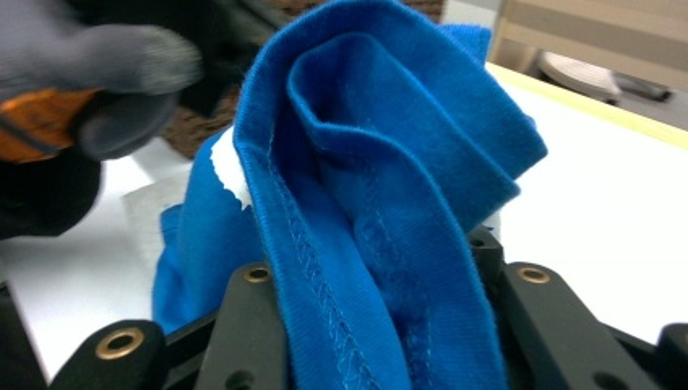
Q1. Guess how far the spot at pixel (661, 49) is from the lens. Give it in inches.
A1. It's roughly 43.8 in from the lens.

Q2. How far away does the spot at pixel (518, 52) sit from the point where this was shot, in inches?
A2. I'd estimate 63.3 in.

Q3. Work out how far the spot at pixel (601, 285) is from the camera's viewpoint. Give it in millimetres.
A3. Roughly 230 mm.

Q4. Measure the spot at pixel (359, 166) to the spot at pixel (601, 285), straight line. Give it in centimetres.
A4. My estimate is 23.6 cm.

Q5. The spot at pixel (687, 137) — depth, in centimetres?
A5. That's 39.1 cm.

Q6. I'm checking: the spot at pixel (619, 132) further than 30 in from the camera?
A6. no

